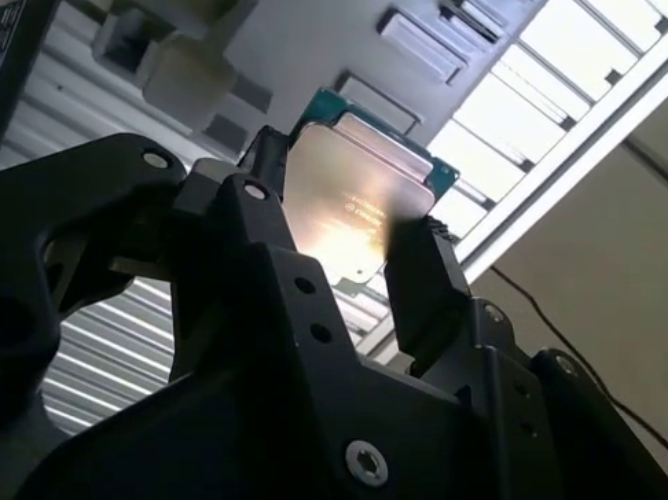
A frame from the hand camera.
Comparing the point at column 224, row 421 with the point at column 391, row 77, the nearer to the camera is the point at column 224, row 421.
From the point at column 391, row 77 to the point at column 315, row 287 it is 285 millimetres.
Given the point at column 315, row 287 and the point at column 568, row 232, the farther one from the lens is the point at column 568, row 232.
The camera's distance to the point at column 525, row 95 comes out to 360 millimetres.
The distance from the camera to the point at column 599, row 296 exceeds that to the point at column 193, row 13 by 1146 millimetres.
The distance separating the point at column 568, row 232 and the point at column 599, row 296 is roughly 243 millimetres.
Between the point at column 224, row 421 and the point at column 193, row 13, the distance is 311 millimetres.
